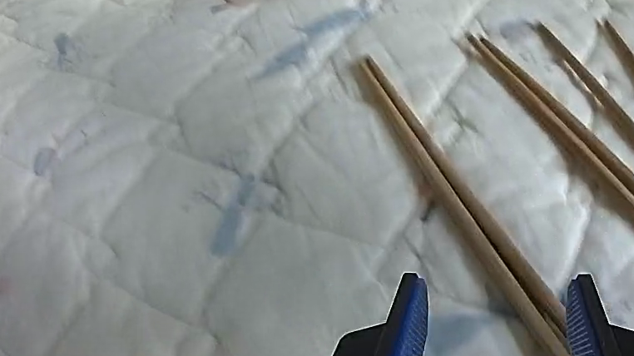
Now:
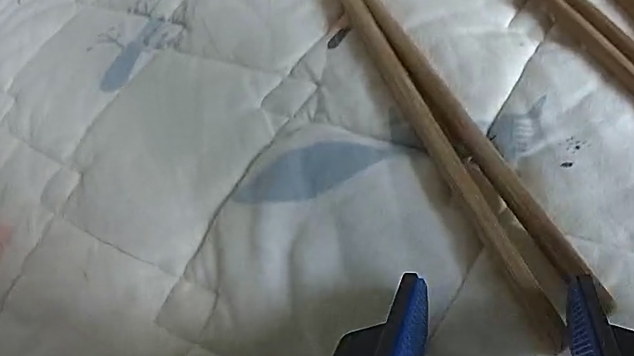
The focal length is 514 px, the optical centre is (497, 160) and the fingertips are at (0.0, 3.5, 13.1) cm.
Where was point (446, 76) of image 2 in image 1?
[523, 249]
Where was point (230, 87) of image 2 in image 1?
[342, 259]
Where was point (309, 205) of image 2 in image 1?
out of view
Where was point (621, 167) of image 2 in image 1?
out of view
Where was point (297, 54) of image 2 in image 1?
[394, 227]
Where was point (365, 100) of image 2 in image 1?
[464, 273]
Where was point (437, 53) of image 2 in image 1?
[514, 230]
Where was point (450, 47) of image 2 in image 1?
[524, 223]
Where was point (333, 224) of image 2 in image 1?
out of view
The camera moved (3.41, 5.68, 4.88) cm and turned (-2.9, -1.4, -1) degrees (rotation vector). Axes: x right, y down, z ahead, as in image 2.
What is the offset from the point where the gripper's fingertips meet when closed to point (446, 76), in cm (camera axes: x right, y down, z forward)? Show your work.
Same point in image 1: (523, 249)
Lens distortion: small
Without the rotation = (523, 249) rotated by (2.9, 1.4, 1) degrees = (534, 223)
Disparity in y = 223 − 76 = 147 px
Pixels from centre = 223 − 160 = 63 px
Depth = (focal length × move down − pixels from centre × move ahead) / disparity = (514 × 5.68 − 63 × 4.88) / 147 = (2919.52 − 307.44) / 147 = 2612.08 / 147 = 17.8 cm
Right of the camera = (x − centre x) × depth / focal length = (446 − 497) × 17.8 / 514 = -1.8 cm
Down from the camera = (y − centre y) × depth / focal length = (76 − 160) × 17.8 / 514 = -2.9 cm
Offset = (right, down, depth) − fingertips = (-1.8, -2.9, 17.8) − (0.0, 3.5, 13.1) = (-1.8, -6.4, 4.7) cm
If I closed now, would that point be between the fingertips? no
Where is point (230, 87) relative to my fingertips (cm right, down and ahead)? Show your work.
Same point in image 1: (342, 259)
Lens distortion: too large to triangulate
Estimated depth ≈ 16.4 cm
Right of the camera ≈ -9.5 cm
Down from the camera ≈ -2.6 cm
Offset = (right, down, depth) − fingertips = (-9.5, -2.6, 16.4) − (0.0, 3.5, 13.1) = (-9.5, -6.1, 3.3) cm
If I closed now, would that point be between the fingertips? no
